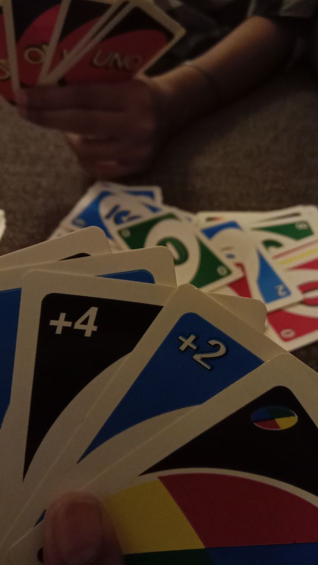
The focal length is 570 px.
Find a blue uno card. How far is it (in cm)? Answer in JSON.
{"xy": [179, 376], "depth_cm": 13.4}
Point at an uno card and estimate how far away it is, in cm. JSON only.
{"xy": [154, 389], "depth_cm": 13.4}
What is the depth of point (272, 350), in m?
0.136
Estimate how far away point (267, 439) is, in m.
0.131
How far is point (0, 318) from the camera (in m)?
0.139
